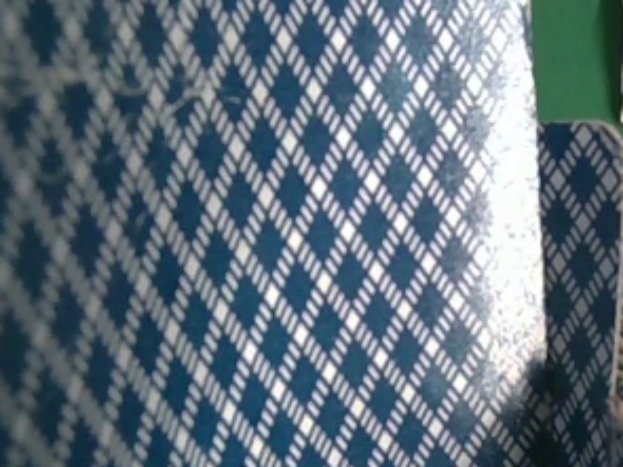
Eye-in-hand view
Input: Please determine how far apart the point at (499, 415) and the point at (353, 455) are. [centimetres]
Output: approx. 1.2cm
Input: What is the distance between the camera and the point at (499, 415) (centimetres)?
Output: approx. 6.2cm
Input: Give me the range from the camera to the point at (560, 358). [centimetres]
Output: approx. 6.3cm
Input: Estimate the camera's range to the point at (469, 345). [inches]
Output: approx. 2.4in
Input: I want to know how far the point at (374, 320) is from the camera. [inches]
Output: approx. 2.4in
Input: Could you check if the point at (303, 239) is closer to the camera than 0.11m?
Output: yes
